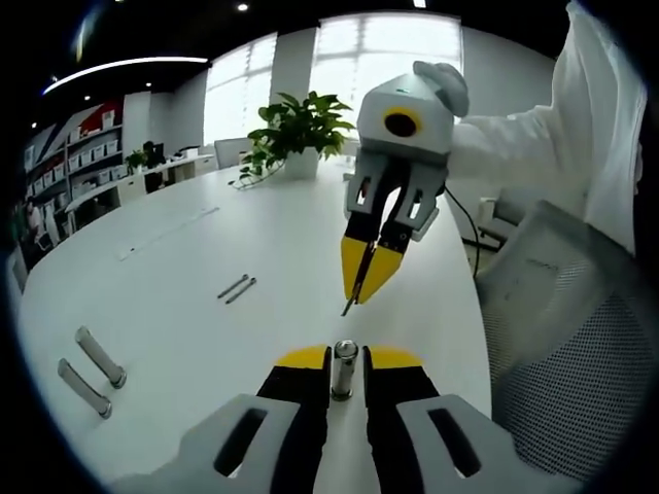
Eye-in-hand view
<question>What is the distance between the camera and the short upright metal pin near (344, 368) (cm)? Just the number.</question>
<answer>11.8</answer>
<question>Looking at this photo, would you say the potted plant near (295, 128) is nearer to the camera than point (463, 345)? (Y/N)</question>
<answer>N</answer>
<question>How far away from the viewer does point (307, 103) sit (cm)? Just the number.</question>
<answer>69.3</answer>
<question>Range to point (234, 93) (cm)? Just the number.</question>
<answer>254.0</answer>
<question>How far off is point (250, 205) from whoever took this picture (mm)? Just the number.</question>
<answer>508</answer>
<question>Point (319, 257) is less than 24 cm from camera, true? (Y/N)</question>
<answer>N</answer>
